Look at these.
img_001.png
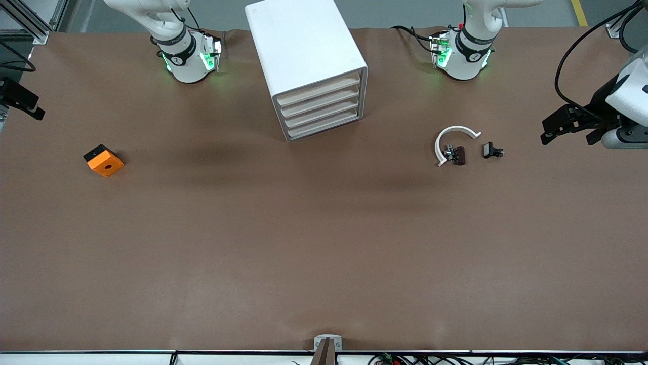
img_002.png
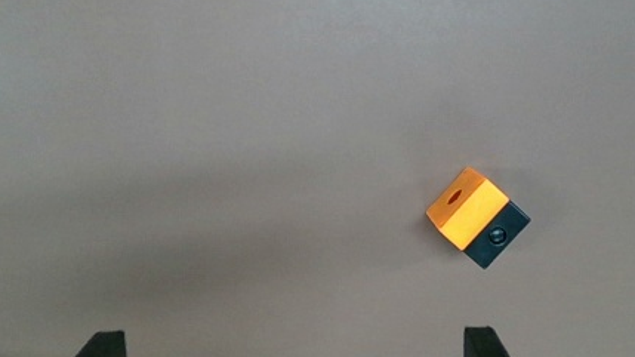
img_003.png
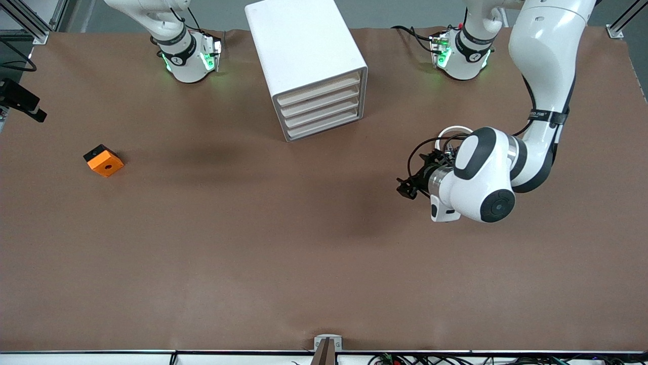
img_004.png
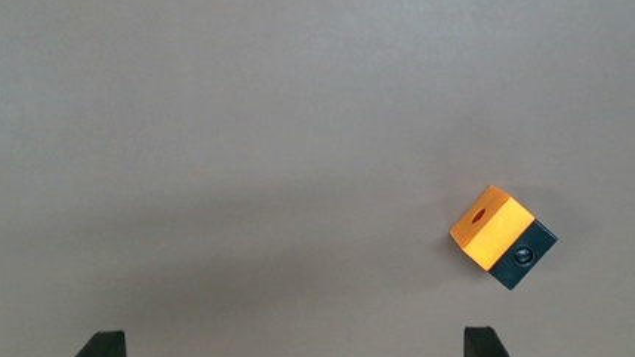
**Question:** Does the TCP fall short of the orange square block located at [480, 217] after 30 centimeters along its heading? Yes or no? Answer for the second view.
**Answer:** yes

